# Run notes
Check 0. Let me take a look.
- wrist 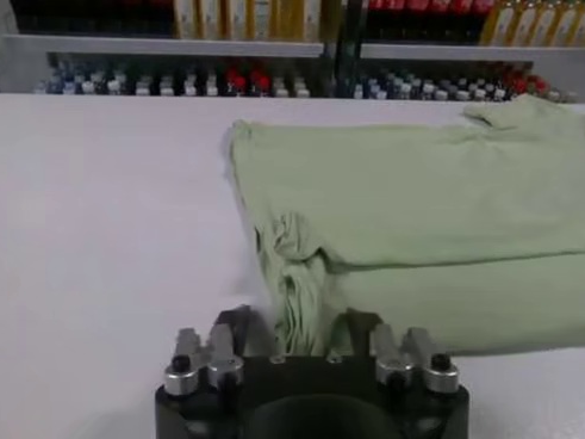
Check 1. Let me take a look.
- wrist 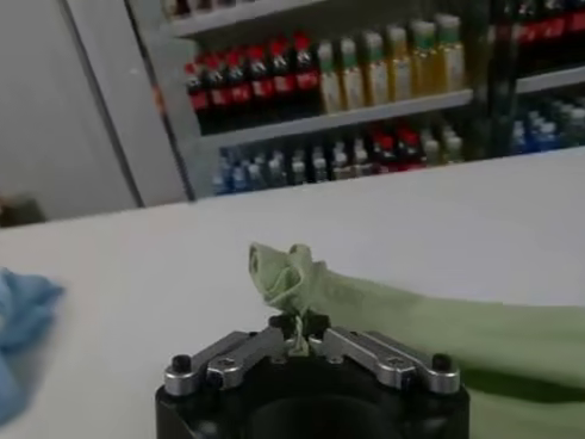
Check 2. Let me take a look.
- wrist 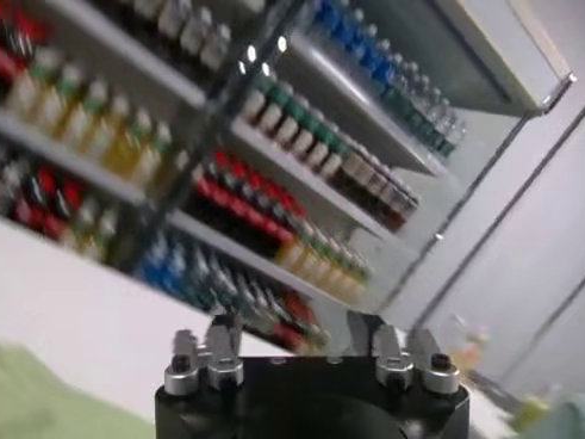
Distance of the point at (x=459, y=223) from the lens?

101.1 inches

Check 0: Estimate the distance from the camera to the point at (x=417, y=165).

16.7 inches

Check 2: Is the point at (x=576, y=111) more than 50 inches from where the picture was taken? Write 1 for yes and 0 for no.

1

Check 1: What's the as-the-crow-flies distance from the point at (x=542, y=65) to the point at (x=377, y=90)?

18.2 inches

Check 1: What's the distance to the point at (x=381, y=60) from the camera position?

47.0 inches

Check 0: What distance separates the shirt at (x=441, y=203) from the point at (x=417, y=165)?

2.9 inches

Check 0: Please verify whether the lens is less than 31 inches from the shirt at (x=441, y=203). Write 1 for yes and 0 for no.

1

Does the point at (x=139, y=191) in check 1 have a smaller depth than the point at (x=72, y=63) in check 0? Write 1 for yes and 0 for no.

0

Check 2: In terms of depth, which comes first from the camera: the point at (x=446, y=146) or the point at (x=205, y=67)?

The point at (x=205, y=67)

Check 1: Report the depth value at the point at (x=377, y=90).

48.1 inches

